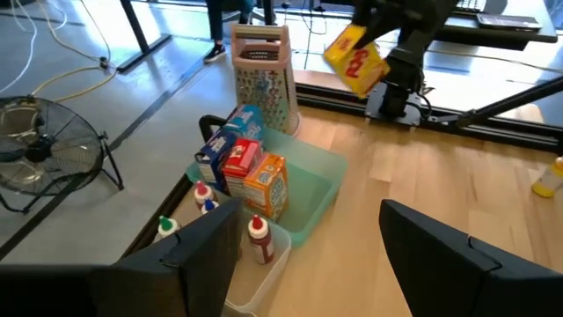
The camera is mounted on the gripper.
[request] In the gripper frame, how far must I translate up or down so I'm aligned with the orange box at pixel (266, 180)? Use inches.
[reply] 4.6 in down
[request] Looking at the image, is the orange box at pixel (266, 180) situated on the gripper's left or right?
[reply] left
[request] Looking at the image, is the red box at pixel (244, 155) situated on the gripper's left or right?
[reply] left
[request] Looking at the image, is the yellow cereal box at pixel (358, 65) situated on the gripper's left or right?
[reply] right
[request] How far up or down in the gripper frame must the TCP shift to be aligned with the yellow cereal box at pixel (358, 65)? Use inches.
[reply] 1.7 in up
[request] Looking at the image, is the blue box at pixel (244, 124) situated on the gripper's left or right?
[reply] left
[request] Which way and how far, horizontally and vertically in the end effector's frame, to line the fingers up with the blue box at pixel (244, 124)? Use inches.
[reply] 3.3 in left and 2.3 in down
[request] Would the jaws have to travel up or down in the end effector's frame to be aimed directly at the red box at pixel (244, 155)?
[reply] down
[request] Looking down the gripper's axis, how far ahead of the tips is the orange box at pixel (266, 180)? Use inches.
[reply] 11.8 in
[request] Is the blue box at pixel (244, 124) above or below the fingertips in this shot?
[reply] above
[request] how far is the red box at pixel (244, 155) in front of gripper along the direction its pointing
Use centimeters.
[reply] 34.3 cm
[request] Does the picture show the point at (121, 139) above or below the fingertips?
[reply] above
